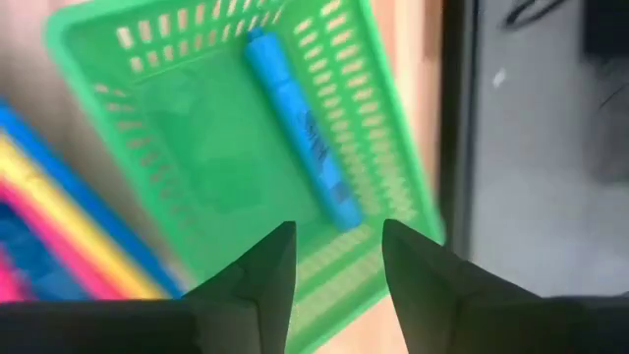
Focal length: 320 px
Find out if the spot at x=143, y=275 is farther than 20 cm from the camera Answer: No.
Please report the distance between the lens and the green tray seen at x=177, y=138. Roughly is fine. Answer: 16 cm.
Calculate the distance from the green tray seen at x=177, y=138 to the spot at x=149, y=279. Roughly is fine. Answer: 7 cm.
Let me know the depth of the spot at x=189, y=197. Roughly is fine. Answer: 16 cm.
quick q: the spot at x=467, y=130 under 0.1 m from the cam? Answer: No.
